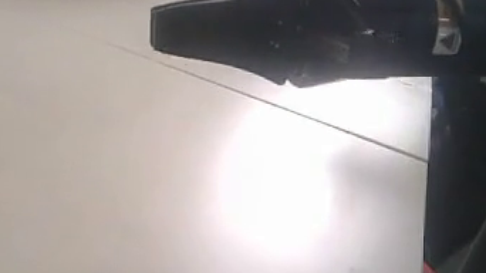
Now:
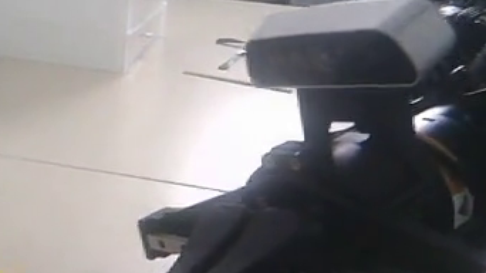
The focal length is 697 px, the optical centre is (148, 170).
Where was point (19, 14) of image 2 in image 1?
out of view
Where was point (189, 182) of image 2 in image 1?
[216, 79]
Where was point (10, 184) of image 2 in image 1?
[62, 47]
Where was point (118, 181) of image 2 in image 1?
[154, 65]
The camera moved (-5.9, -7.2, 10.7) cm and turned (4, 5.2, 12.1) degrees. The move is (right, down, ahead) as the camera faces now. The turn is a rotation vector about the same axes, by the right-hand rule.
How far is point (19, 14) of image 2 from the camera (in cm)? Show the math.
Same point in image 1: out of view, so can't triangulate
Depth ≈ 116.0 cm
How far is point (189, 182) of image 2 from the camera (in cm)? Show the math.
Same point in image 1: (216, 79)
Lens distortion: small
With the camera's turn undone = (216, 79) rotated by (-4, -5.2, -12.1) degrees = (137, 123)
Disparity in y = 123 - 182 = -59 px
Pixels from centre = 123 - 170 = -47 px
Depth = (focal length * move down - pixels from centre * move ahead) / disparity = (697 * (-7.2) - (-47) * 10.7) / (-59) = (-5018.4 - (-502.9)) / (-59) = -4515.5 / (-59) = 76.5 cm
